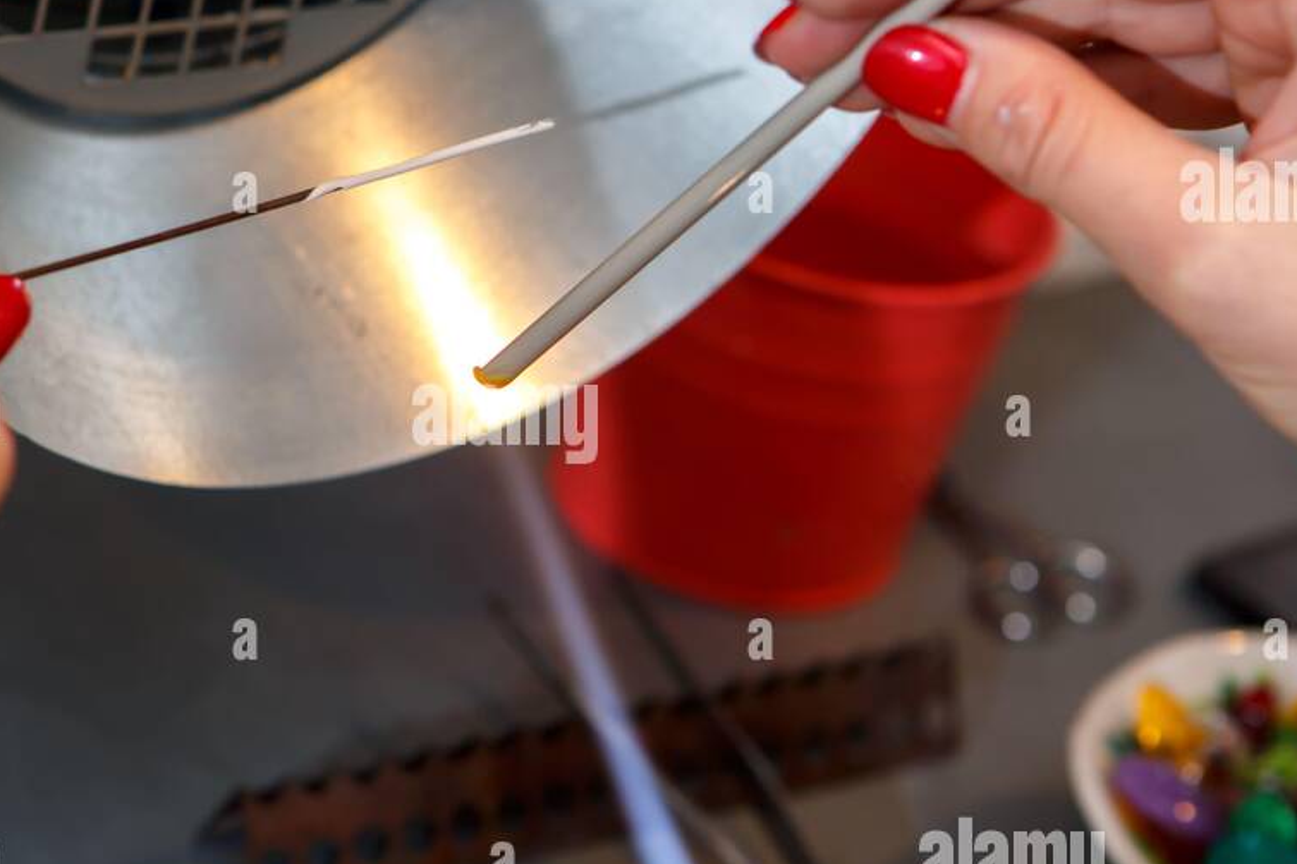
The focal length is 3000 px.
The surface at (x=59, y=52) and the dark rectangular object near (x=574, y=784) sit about 20.1 cm from each other.
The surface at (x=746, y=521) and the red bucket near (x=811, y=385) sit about 4.4 cm from each other.
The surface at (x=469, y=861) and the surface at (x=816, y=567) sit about 12.4 cm from each other.
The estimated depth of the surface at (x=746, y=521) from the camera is 69.6 cm.
